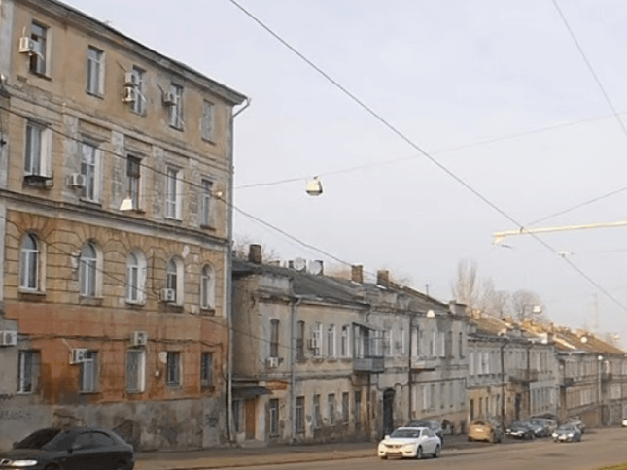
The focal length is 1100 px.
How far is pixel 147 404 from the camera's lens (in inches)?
1571

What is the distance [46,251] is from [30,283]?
1.17 meters

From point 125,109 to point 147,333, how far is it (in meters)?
8.06

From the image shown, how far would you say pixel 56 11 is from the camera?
118 feet

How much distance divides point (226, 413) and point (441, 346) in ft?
95.2

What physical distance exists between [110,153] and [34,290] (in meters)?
6.21

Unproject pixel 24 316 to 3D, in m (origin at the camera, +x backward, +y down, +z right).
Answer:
(-34.33, 2.48, -8.75)

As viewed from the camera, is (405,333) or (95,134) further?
(405,333)

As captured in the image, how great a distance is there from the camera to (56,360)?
35643 mm

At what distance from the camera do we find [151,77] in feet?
136

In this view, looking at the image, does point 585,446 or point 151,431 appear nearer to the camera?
point 151,431

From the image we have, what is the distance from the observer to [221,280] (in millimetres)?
45679

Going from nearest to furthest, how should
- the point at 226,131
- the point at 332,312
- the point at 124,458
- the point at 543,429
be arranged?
the point at 124,458
the point at 226,131
the point at 332,312
the point at 543,429

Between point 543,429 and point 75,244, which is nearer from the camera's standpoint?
point 75,244

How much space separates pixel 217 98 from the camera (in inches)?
1808

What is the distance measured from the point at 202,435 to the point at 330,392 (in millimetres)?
12987

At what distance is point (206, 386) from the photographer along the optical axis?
4411 centimetres

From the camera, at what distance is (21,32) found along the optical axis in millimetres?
34480

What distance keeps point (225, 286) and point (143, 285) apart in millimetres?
5905

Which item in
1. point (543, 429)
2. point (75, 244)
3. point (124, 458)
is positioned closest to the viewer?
point (124, 458)

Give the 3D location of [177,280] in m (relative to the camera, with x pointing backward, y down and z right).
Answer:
(-42.82, 1.74, -5.19)

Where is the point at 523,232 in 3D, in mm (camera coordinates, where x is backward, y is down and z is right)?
(-25955, -58, 5010)

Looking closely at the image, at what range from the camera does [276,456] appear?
40589 millimetres
